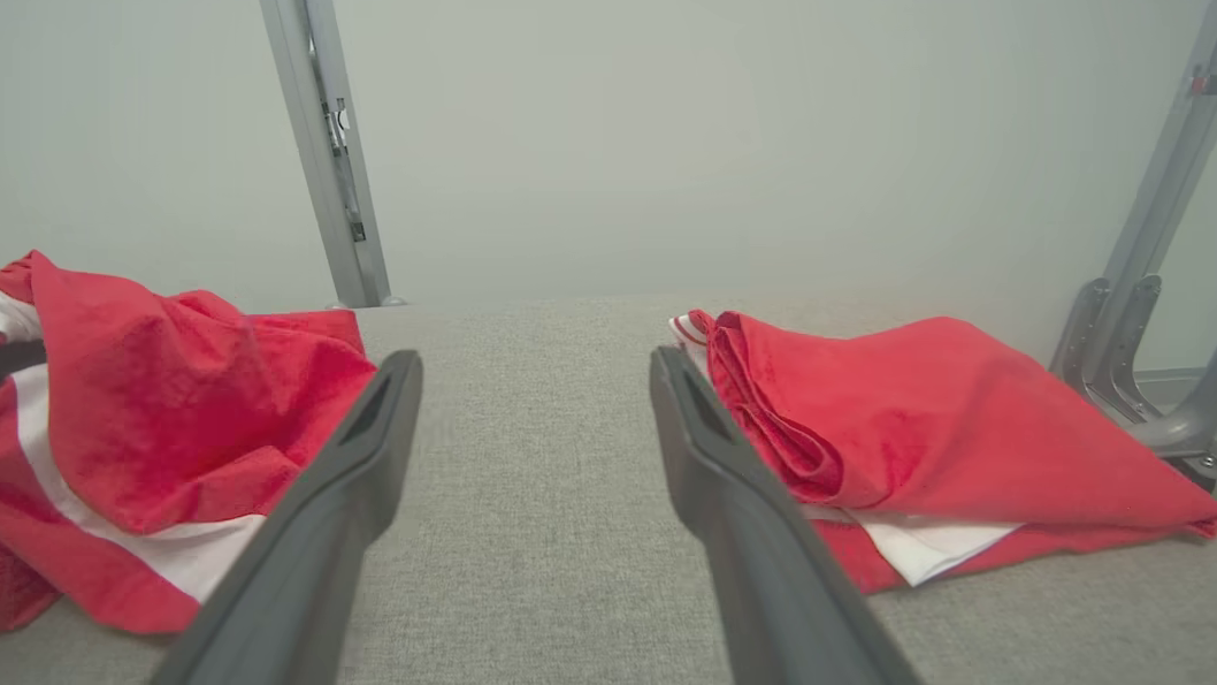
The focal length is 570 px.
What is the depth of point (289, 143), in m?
0.669
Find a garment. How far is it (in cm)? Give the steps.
Position in the image: (112, 470)
Edges: (99, 621), (159, 296)
Span in the image = √((159 − 99)² + (621 − 296)²) = 330 px
True span ≈ 12.5 cm
Distance = focal length × true span ÷ span in the image = 570 × 12.5 ÷ 330 = 21.6 cm
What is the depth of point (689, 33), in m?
0.604
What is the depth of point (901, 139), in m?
0.642
